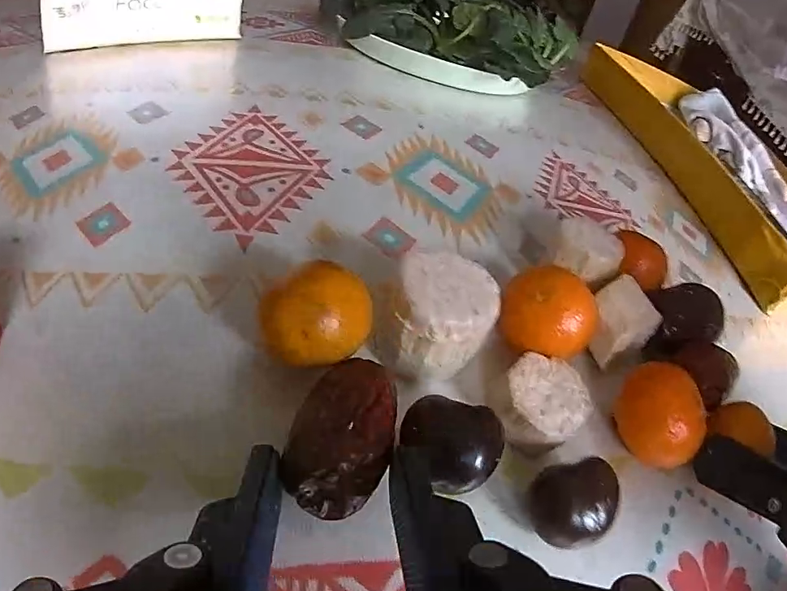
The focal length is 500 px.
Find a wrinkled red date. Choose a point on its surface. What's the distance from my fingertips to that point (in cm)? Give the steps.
Where the fingertips would meet: at (335, 460), depth ≈ 13.1 cm
Wrinkled red date: at (339, 445), depth ≈ 11.1 cm
Ahead = object depth − fingertip depth = 11.1 − 13.1 = -2.0 cm
Right of the fingertips ≈ 0.1 cm
Down from the fingertips ≈ -0.9 cm
Distance = √(ahead² + right² + down²) = √((-2.0)² + 0.1² + (-0.9)²) = 2.2 cm
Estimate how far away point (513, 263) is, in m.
0.201
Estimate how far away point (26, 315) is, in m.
0.143
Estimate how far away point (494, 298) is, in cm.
14.2
